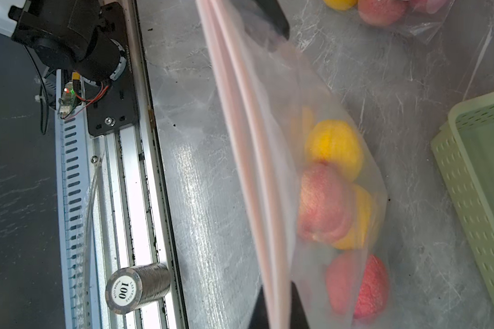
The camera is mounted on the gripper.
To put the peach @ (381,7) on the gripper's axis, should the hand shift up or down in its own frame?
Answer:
In the gripper's frame, the vertical direction toward the peach @ (381,7) is up.
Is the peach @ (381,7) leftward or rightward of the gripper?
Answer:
From the hand's current position, the peach @ (381,7) is to the right.
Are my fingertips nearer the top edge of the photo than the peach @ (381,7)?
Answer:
No.
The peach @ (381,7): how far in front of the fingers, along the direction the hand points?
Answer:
The forward offset of the peach @ (381,7) from the gripper's fingertips along the gripper's axis is 34.0 centimetres.
